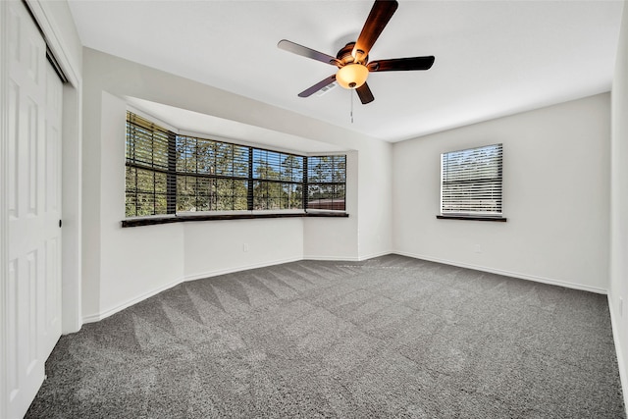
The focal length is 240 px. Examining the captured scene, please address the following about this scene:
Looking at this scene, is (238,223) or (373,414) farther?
(238,223)

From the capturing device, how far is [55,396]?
54.2 inches

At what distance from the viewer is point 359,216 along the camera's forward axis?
4.63 meters

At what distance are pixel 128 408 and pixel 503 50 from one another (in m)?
3.80

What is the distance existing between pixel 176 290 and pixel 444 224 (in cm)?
446

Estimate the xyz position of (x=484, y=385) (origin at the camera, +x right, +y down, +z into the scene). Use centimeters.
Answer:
(104, 107, 148)

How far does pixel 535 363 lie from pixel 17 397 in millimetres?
3046

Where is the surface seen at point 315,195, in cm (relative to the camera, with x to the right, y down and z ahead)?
(3, -27, 484)

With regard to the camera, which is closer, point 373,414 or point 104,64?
point 373,414

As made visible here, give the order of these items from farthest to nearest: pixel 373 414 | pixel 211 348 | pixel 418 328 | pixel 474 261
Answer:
pixel 474 261 → pixel 418 328 → pixel 211 348 → pixel 373 414

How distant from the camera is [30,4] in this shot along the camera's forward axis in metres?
1.27

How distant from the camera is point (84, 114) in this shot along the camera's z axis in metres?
2.20

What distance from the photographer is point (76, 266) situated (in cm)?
203

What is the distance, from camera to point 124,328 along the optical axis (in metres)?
2.12

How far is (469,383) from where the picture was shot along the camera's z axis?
1495 mm

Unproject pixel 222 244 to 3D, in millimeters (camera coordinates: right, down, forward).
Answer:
(-1400, 539, 3699)

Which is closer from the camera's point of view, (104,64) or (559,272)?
(104,64)

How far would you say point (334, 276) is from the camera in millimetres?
3637

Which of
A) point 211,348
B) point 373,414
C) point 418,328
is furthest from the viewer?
point 418,328

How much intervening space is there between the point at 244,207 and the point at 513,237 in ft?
13.9

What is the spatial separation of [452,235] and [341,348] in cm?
350

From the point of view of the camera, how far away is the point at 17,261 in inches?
47.8

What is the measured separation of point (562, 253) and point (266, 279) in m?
4.06
